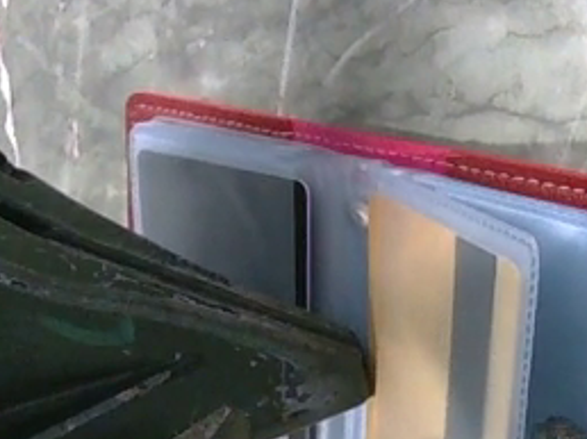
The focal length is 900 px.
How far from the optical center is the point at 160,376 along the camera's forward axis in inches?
6.79

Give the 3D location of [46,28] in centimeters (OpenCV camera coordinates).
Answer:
(-6.7, -5.2, 26.8)

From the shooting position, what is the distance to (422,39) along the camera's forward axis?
17.1 cm

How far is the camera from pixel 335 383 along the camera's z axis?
18.1 cm

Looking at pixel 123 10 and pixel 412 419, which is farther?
pixel 123 10

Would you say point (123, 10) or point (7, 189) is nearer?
point (7, 189)

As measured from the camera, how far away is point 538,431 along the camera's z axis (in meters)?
0.138

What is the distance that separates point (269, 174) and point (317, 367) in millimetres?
42

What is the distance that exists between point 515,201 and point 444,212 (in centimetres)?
1.3

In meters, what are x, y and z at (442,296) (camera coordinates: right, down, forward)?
(0.026, 0.014, 0.155)

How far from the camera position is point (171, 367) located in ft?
0.566

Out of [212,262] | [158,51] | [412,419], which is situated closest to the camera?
[412,419]

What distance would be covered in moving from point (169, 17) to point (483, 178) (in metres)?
0.099

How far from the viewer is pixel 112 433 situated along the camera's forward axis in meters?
0.173

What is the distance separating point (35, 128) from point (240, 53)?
0.099 metres

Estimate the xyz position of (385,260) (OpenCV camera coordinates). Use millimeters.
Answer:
(18, 8, 173)

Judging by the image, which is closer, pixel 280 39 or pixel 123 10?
pixel 280 39

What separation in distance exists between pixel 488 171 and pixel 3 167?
3.59 inches

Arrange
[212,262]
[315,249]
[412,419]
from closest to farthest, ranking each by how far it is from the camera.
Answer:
1. [412,419]
2. [315,249]
3. [212,262]

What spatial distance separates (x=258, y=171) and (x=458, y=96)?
0.049 metres

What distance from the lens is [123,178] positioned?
25.4 centimetres

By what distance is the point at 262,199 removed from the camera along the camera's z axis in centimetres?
19.5

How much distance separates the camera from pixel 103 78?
252mm
